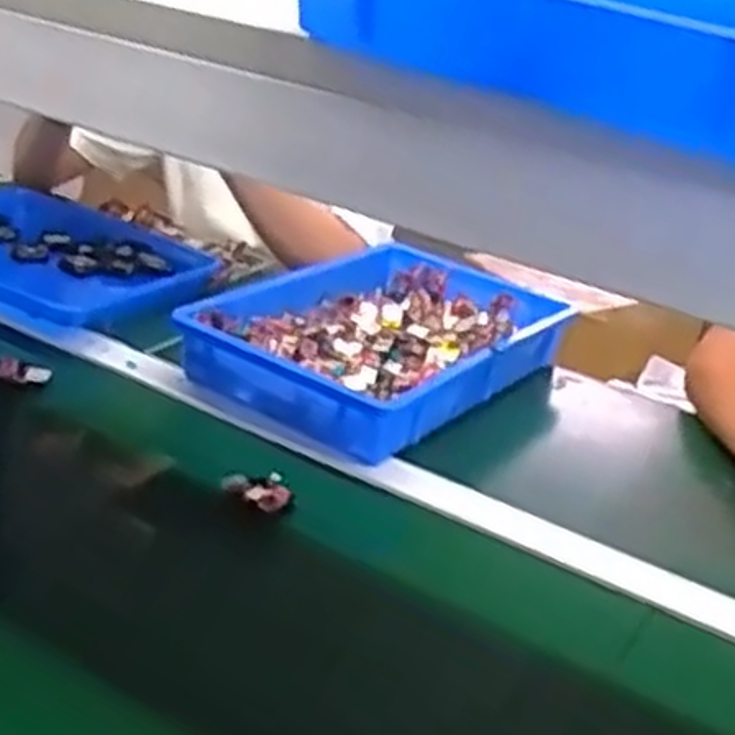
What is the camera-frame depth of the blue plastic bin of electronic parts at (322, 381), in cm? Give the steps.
Edges: (242, 404), (563, 302)
True size across the view ≈ 33.3 cm
Apparent size = √((563 - 242)² + (404 - 302)²) = 337 px
Focal length ≈ 1140 px
Depth = focal length · true size / apparent size = 1140 · 33.3 / 337 = 112.6 cm
